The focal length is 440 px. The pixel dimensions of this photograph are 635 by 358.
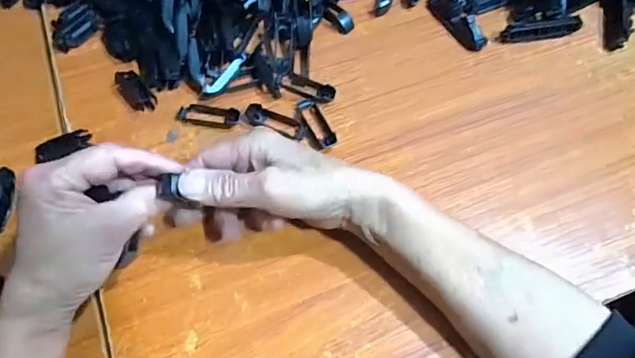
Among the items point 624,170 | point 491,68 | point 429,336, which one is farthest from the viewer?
point 491,68

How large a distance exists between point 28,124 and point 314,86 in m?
0.265

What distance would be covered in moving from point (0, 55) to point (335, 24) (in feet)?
1.120

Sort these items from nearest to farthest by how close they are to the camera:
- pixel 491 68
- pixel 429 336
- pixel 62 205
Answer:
pixel 62 205 < pixel 429 336 < pixel 491 68

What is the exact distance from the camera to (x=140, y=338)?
315 millimetres

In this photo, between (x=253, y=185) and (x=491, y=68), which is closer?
(x=253, y=185)

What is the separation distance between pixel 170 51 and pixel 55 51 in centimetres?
12.6

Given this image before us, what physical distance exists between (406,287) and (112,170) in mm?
224

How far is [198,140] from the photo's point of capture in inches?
15.64

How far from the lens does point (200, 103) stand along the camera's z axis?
1.343 ft

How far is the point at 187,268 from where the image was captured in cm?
34.0

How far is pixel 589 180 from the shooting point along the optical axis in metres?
0.391

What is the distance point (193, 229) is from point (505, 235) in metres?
0.251

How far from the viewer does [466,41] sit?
0.446 meters

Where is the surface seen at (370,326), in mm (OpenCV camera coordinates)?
(39, 109, 322)

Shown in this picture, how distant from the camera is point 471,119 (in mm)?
410

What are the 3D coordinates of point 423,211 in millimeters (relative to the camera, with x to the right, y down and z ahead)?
(71, 22, 299)

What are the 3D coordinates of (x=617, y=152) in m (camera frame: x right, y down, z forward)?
(0.266, -0.023, 0.403)

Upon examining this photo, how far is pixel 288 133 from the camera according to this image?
1.310ft

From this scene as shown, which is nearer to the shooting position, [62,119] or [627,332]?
[627,332]

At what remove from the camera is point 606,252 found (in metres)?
0.354

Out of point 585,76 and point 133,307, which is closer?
point 133,307

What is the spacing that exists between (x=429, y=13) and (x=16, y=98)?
16.47 inches
